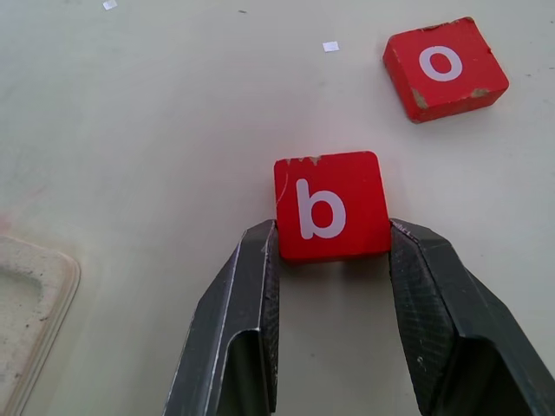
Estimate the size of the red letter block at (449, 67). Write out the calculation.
Physical size ≈ 3.3 cm
Edge pixels: (393, 82), (493, 57)
Apparent size = sqrt((493 - 393)^2 + (82 - 57)^2) = 103 px
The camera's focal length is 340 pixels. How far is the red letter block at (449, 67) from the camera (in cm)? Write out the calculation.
Depth = focal length * physical size / apparent size = 340 * 3.3 / 103 = 10.9 cm
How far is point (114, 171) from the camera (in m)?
0.117
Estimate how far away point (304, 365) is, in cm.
9.0
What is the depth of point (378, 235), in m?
0.096
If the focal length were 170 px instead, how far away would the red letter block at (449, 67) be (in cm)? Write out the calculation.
Depth = focal length * physical size / apparent size = 170 * 3.3 / 103 = 5.4 cm
